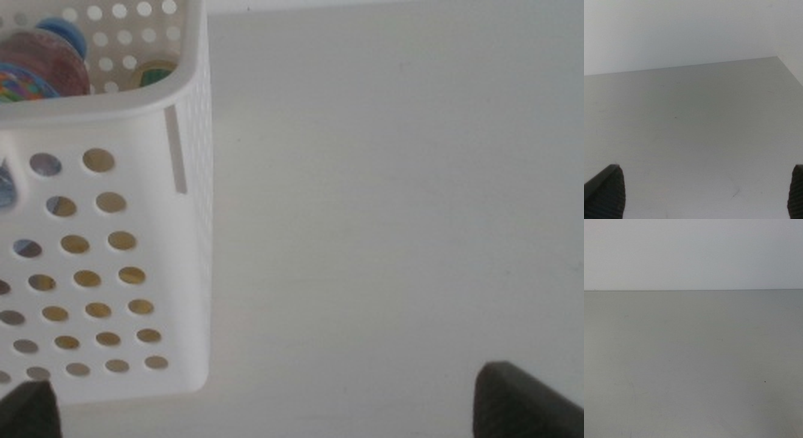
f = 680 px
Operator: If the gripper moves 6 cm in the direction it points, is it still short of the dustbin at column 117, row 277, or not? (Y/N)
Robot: Y
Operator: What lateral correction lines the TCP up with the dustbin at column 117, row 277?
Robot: Left by 5 cm
